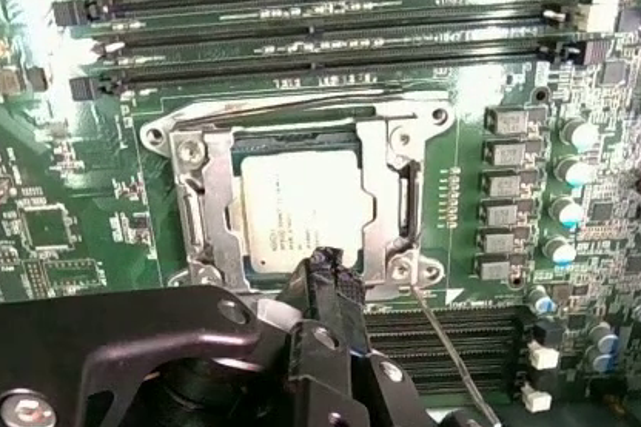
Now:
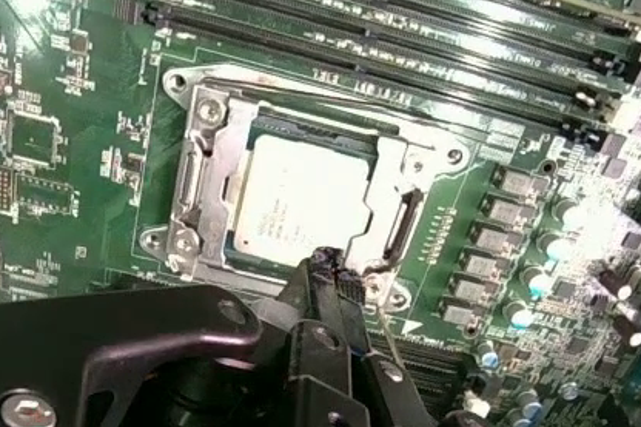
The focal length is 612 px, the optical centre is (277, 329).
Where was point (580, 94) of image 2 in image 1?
[547, 12]
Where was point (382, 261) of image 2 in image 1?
[402, 239]
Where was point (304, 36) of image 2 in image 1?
[254, 53]
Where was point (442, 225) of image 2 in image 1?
[451, 187]
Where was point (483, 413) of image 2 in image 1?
[551, 362]
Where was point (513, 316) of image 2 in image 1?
[555, 254]
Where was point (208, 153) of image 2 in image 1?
[202, 191]
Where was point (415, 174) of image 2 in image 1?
[404, 147]
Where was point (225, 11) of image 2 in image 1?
[176, 57]
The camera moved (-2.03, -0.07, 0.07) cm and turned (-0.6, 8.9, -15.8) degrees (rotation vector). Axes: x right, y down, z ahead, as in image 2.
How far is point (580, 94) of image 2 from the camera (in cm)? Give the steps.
Same point in image 1: (547, 12)
Lens distortion: small
Corrected for the turn = (547, 12) rotated by (0.6, -8.9, 15.8) degrees = (513, 92)
Shift in x = 513 − 580 = -67 px
Pixels from centre = 513 − 277 = 236 px
Depth = (focal length × move right − pixels from centre × move ahead) / shift = (612 × (-2.03) − 236 × 0.07) / (-67) = (-1242.36 − 16.52) / (-67) = -1258.88 / (-67) = 18.8 cm
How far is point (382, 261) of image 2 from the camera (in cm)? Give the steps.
Same point in image 1: (402, 239)
Lens distortion: small
Corrected for the turn = (402, 239) rotated by (0.6, -8.9, 15.8) degrees = (327, 258)
Shift in x = 327 − 382 = -55 px
Pixels from centre = 327 − 277 = 50 px
Depth = (focal length × move right − pixels from centre × move ahead) / shift = (612 × (-2.03) − 50 × 0.07) / (-55) = (-1242.36 − 3.5) / (-55) = -1245.86 / (-55) = 22.7 cm
